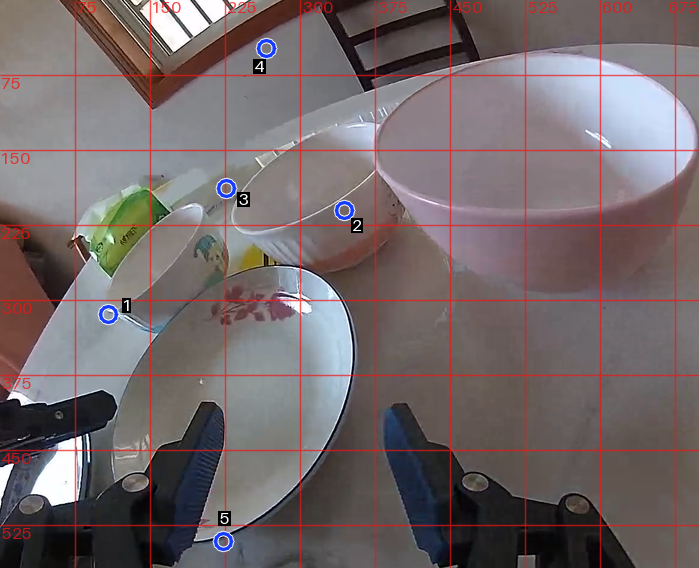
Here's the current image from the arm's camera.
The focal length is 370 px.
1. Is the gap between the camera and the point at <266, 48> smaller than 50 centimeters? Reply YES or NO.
NO
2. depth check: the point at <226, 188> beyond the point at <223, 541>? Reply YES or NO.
YES
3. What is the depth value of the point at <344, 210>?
Approximately 17.5 centimeters
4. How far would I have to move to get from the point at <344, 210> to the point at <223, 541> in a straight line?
Approximately 17.2 centimeters
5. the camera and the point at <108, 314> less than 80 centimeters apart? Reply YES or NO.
YES
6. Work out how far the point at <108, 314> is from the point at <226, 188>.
Approximately 21.9 centimeters
